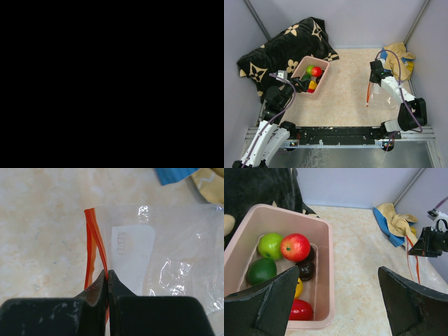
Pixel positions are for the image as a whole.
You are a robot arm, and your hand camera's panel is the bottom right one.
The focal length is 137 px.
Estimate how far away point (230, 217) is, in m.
0.28
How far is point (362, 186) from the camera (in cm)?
74.6
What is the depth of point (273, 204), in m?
0.39
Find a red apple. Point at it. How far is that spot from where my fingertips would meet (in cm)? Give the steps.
Where the fingertips would meet: pixel (338, 269), depth ≈ 14.9 cm
Red apple: pixel (295, 246), depth ≈ 34.9 cm
Forward = object depth − fingertip depth = 34.9 − 14.9 = 20.0 cm
Right of the fingertips ≈ -11.0 cm
Down from the fingertips ≈ -3.3 cm
Straight-line distance = √(forward² + right² + down²) = √(20.0² + (-11.0)² + (-3.3)²) = 23.1 cm
